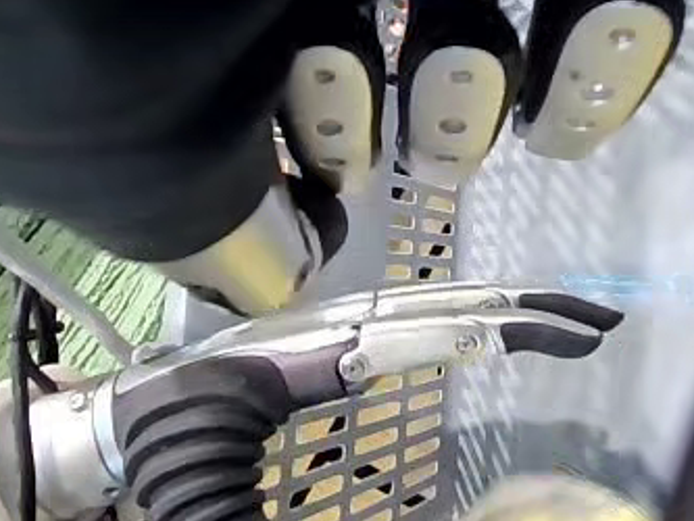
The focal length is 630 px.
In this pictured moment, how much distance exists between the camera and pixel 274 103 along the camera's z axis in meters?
0.076

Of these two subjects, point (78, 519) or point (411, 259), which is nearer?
point (78, 519)

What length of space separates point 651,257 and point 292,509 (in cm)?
20.9

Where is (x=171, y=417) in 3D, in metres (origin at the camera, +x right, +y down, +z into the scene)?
(-0.056, 0.050, 0.205)

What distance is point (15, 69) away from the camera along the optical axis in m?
0.054

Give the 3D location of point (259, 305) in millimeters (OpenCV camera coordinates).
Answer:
(-15, 8, 110)

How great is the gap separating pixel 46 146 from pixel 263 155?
0.085ft

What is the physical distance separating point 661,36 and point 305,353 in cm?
15.6

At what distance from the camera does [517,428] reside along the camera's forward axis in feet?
1.164

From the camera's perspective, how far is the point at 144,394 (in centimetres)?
21.0

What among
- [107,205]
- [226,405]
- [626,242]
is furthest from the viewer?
[626,242]

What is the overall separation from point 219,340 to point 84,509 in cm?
7.4

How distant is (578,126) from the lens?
9.8 centimetres

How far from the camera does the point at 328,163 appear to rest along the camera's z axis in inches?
4.13

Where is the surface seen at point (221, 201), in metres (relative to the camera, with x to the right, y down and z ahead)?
(-0.016, -0.008, 0.080)

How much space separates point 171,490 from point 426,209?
207 millimetres

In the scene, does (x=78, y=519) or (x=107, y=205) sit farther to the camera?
(x=78, y=519)

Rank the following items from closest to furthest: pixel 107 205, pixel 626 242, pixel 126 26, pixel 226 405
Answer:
pixel 126 26, pixel 107 205, pixel 226 405, pixel 626 242

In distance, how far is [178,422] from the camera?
20.5 cm

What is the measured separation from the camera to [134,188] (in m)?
0.072

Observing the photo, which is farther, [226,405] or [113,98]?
[226,405]

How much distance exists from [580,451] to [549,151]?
26.9 centimetres

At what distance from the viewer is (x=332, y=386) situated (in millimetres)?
215
